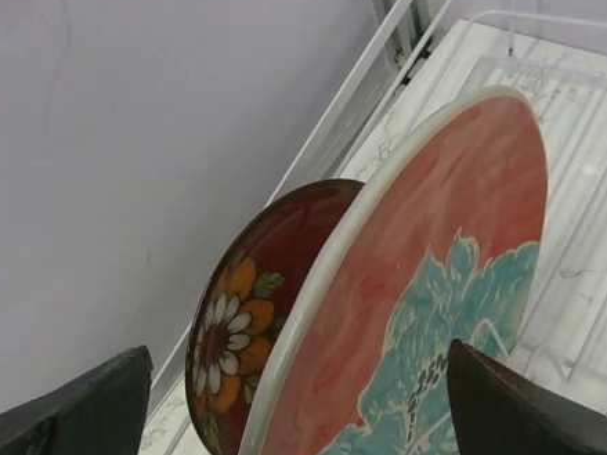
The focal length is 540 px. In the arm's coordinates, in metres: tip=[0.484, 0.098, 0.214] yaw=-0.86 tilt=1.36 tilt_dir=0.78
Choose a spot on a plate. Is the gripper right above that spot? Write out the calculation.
Plate: pixel (250, 291)
Spot straight below the gripper: (324, 386)
Offset right in the image ≈ -0.047 m
Offset up in the image ≈ 0.063 m
Image right, in the arm's axes = (cos(yaw), sin(yaw)) = (cos(-0.86), sin(-0.86)) = (0.652, -0.758)
Image up, in the arm's axes = (-sin(yaw), cos(yaw)) = (0.758, 0.652)
Move = offset right × image right + offset up × image up = -0.047 × (0.652, -0.758) + 0.063 × (0.758, 0.652) = (0.017, 0.077) m
Target = tip + move = (0.484, 0.098) + (0.017, 0.077) = (0.501, 0.175) m
Length of the move = √(0.017² + 0.077²) = 0.079 m
Lined up (within 0.02 m)? 0.079 ≥ 0.02, so no
